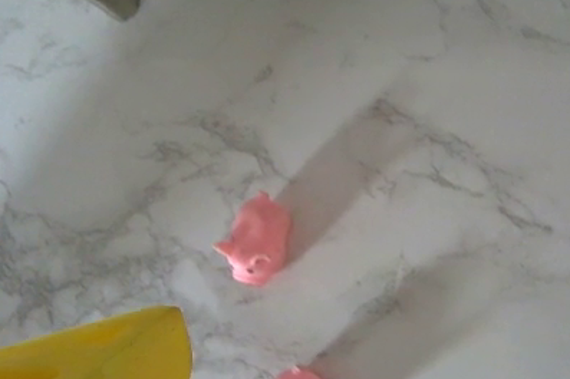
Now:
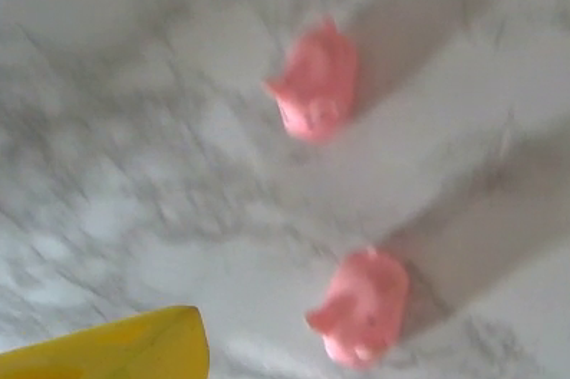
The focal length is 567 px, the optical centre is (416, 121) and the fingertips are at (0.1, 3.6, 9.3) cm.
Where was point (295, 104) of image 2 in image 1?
[238, 258]
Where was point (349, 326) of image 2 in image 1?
out of view
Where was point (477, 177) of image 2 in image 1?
[379, 304]
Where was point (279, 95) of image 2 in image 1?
[226, 252]
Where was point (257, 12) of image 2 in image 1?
[216, 188]
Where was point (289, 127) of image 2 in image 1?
[236, 276]
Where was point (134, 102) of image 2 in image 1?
[122, 265]
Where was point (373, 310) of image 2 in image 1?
out of view
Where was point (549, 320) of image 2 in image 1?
out of view
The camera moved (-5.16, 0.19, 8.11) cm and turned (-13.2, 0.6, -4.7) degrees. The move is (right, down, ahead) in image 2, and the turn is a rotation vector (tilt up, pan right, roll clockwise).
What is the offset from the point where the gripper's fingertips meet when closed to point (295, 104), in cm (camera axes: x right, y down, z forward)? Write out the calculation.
Match in image 1: (238, 258)
Lens distortion: small
Without the rotation = (238, 258) rotated by (13.2, -0.6, 4.7) degrees = (231, 110)
Disparity in x = 231 - 295 = -64 px
Pixels from centre = 231 - 416 = -185 px
Depth = (focal length · move right - pixels from centre · move ahead) / disparity = (567 · (-5.16) - (-185) · 8.11) / (-64) = (-2925.72 - (-1500.35)) / (-64) = -1425.37 / (-64) = 22.3 cm
Right of the camera = (x - centre x) · depth / focal length = (295 - 416) · 22.3 / 567 = -4.8 cm
Down from the camera = (y - centre y) · depth / focal length = (104 - 121) · 22.3 / 567 = -0.7 cm
From the fingertips = (right, down, depth) - fingertips = (-4.8, -0.7, 22.3) - (0.1, 3.6, 9.3) = (-4.9, -4.3, 13.0) cm
Between the fingers? no
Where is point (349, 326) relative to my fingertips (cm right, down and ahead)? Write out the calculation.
Match in image 1: out of view, so can't triangulate
Estimated depth ≈ 20.7 cm
Right of the camera = (x - centre x) · depth / focal length = (349 - 416) · 20.7 / 567 = -2.4 cm
Down from the camera = (y - centre y) · depth / focal length = (326 - 121) · 20.7 / 567 = 7.5 cm
From the fingertips = (right, down, depth) - fingertips = (-2.4, 7.5, 20.7) - (0.1, 3.6, 9.3) = (-2.5, 3.9, 11.4) cm
Between the fingers? no
